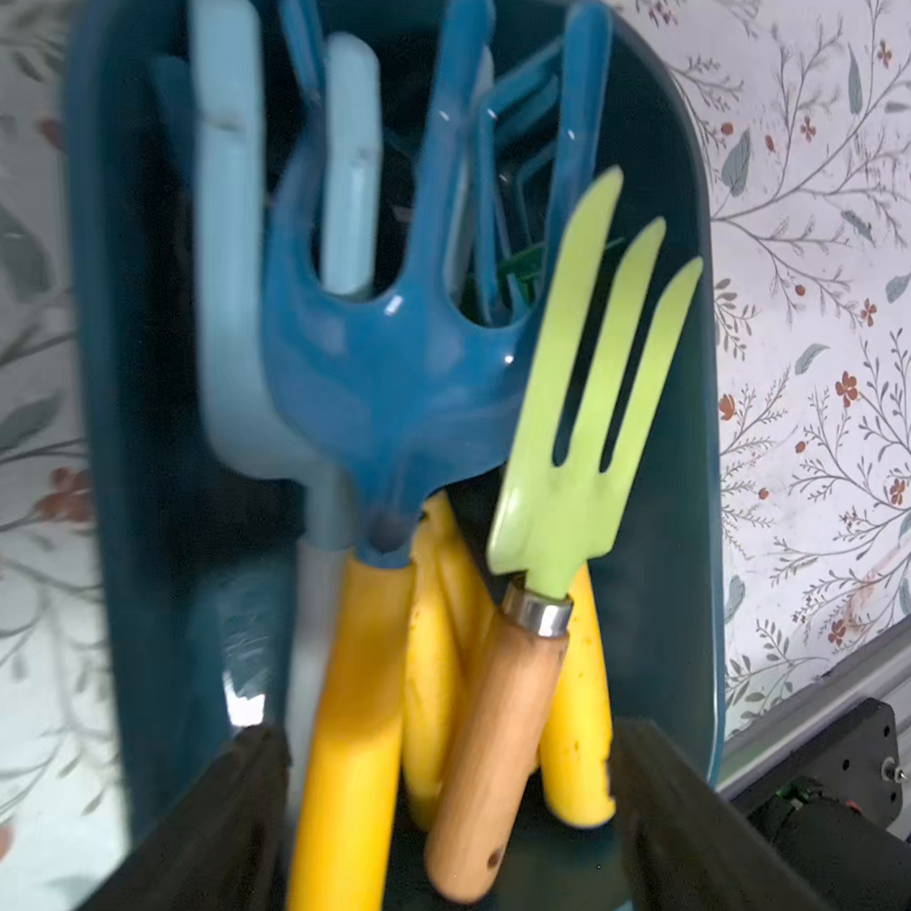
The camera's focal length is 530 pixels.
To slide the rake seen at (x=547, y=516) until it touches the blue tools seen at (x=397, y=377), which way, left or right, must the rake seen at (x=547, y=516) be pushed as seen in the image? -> left
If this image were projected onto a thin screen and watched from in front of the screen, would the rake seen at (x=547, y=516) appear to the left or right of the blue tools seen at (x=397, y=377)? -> right
